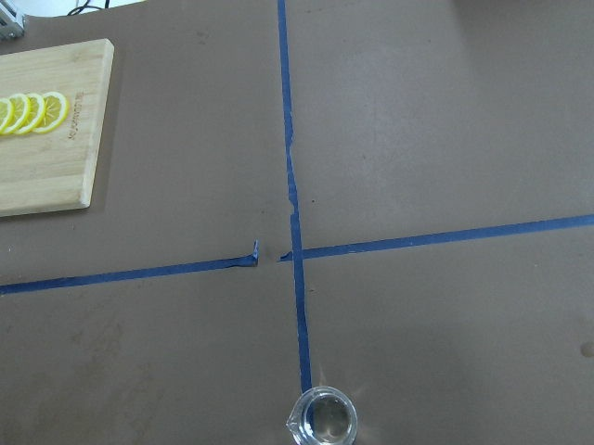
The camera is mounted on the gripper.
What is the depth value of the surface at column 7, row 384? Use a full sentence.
In this image, the depth of the surface at column 7, row 384 is roughly 43.5 centimetres.

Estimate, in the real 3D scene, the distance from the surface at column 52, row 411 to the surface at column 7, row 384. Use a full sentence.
The 3D distance between the surface at column 52, row 411 and the surface at column 7, row 384 comes to 6.1 centimetres.

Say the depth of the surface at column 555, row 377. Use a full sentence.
The range from the camera to the surface at column 555, row 377 is 36.3 centimetres.

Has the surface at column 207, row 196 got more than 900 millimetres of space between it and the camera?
no

